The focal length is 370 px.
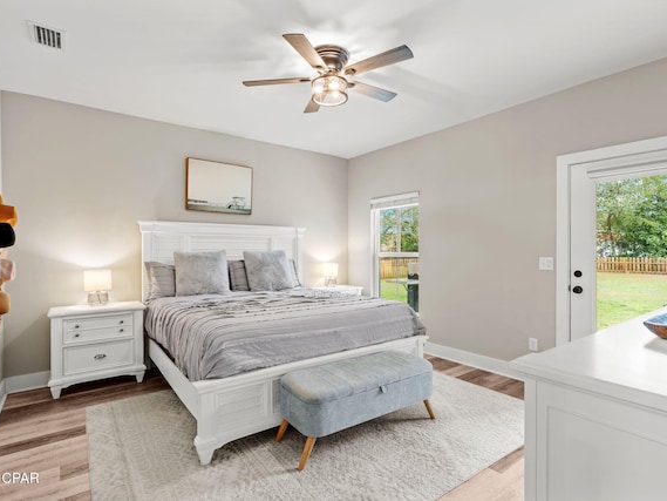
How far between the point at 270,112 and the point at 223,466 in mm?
3016

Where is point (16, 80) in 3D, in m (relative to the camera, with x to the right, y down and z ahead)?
(-2.55, -1.37, 2.94)

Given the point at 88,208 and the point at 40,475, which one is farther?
the point at 88,208

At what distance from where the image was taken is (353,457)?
215 centimetres

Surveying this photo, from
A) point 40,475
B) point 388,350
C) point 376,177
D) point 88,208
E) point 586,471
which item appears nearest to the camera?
point 586,471

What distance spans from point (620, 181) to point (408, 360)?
2.17 meters

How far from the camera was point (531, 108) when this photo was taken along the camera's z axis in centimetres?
336

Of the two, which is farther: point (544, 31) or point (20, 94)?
point (20, 94)

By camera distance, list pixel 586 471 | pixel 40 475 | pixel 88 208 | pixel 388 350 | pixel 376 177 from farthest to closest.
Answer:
pixel 376 177, pixel 88 208, pixel 388 350, pixel 40 475, pixel 586 471

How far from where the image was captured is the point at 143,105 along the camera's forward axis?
11.3 ft

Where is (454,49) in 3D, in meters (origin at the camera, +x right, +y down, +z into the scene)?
(0.82, -1.36, 2.51)

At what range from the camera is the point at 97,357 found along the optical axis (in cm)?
313

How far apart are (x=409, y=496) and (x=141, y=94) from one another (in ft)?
11.7

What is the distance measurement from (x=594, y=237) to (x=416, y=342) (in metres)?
1.67

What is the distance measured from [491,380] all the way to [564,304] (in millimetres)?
934

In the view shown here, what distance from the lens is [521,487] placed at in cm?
188

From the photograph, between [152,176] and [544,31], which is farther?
[152,176]

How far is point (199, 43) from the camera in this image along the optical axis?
2.43 meters

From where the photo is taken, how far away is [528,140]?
3400mm

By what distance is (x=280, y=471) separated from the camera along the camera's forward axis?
201 cm

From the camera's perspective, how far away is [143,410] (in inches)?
108

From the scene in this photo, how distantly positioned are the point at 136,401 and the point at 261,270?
1.67 metres

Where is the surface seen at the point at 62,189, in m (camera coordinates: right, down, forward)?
(-2.50, -0.56, 3.37)
